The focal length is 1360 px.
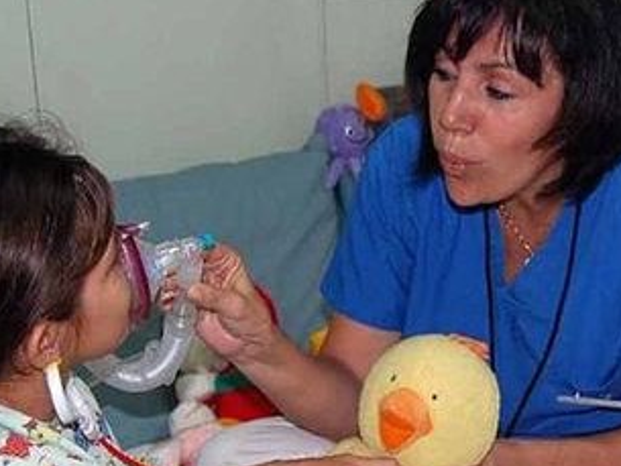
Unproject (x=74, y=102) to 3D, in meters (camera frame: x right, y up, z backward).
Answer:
(-0.35, 0.19, -2.03)

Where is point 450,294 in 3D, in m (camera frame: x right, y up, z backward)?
(0.15, -0.07, -1.45)

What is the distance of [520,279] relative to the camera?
4.58 feet

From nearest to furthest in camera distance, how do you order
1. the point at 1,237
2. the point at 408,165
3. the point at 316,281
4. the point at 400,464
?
the point at 1,237 < the point at 400,464 < the point at 408,165 < the point at 316,281

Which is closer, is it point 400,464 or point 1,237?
point 1,237

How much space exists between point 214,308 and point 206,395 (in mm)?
533

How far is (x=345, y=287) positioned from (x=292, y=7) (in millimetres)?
762

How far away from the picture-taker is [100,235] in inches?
42.4

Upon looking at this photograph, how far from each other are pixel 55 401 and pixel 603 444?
0.57 meters

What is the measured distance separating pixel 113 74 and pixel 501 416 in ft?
2.96

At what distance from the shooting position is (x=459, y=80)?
1291 mm

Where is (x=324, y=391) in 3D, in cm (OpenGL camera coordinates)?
(2, -17, -144)

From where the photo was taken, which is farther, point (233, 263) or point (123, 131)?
point (123, 131)

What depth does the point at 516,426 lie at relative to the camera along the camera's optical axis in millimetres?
1449

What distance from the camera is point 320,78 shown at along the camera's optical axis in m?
2.21

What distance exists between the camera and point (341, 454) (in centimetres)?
127

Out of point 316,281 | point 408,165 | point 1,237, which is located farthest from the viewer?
point 316,281

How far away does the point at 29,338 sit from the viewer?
3.44 ft

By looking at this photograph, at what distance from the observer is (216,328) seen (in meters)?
1.37

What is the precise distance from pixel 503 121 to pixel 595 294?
0.73 feet

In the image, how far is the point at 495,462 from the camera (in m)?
1.30

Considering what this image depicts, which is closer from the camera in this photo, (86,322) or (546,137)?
(86,322)

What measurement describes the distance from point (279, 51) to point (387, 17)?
0.64 ft
